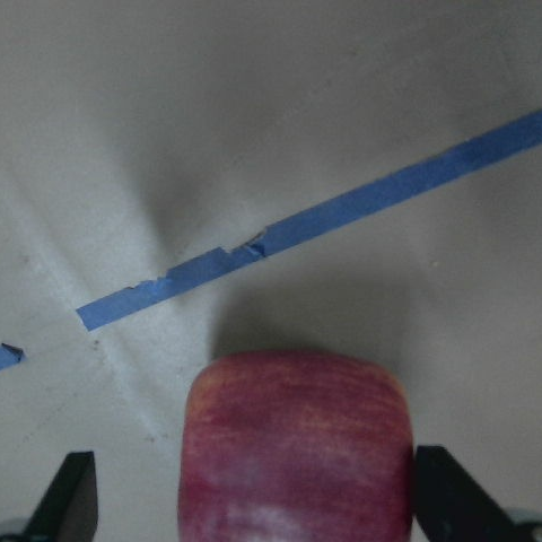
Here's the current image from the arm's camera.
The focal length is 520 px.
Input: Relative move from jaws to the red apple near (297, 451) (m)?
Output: right: 0.011 m, up: 0.011 m, back: 0.014 m
